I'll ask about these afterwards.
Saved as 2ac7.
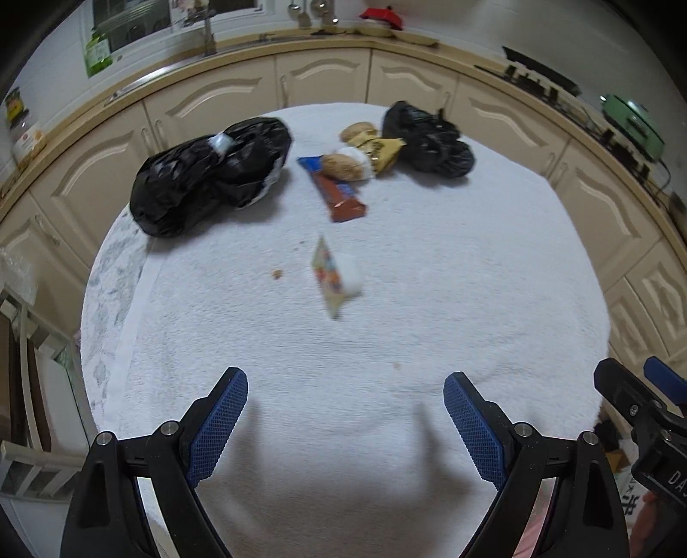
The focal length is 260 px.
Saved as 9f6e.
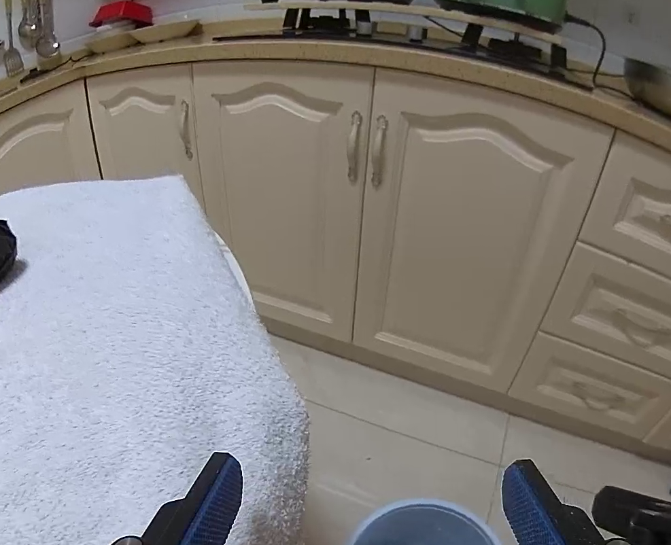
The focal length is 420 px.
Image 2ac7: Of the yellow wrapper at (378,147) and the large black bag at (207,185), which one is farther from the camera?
The yellow wrapper.
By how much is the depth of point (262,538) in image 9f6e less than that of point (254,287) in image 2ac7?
6.6 cm.
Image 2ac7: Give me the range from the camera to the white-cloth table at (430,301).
19.0 cm.
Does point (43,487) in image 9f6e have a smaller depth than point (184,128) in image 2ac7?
Yes.
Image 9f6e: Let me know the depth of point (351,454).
88.3 cm.
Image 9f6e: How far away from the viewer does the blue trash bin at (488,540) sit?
49.2 cm.
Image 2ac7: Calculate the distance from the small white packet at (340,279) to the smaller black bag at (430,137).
17.5 cm.
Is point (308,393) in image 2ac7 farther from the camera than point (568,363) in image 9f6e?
No.
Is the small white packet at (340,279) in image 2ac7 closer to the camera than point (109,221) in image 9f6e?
Yes.
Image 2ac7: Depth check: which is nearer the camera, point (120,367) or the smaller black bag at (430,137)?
Point (120,367).
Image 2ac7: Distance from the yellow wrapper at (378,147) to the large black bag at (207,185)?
17.4 cm.
